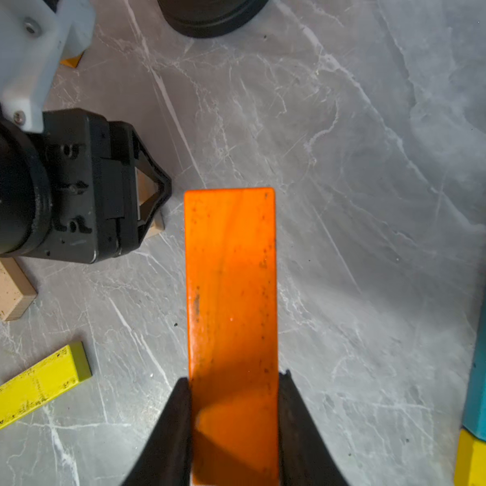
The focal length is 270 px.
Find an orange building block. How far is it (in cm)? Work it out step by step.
Location: (231, 273)
Opposite edges: (187, 337), (277, 336)
Apparent size = sqrt((277 - 187)^2 + (337 - 336)^2) = 90 px
True size: about 2.8 cm
Depth = focal length * true size / apparent size = 270 * 2.8 / 90 = 8.4 cm
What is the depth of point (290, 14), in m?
0.23
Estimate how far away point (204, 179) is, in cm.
22.6
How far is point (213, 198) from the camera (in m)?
0.09
